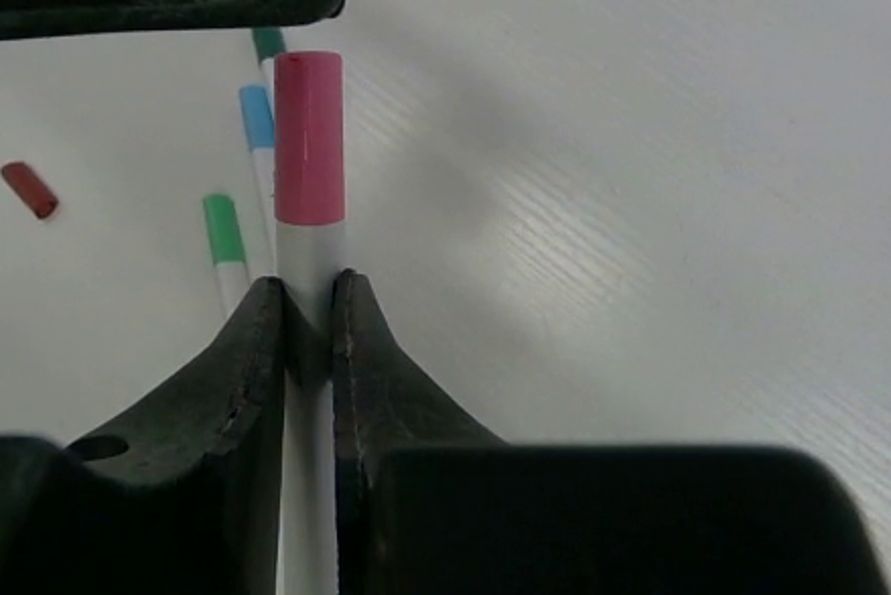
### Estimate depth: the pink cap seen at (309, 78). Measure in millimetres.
approximately 141 millimetres

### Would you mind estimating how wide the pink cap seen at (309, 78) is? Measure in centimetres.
approximately 1.2 centimetres

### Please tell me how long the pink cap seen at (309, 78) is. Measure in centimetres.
approximately 3.0 centimetres

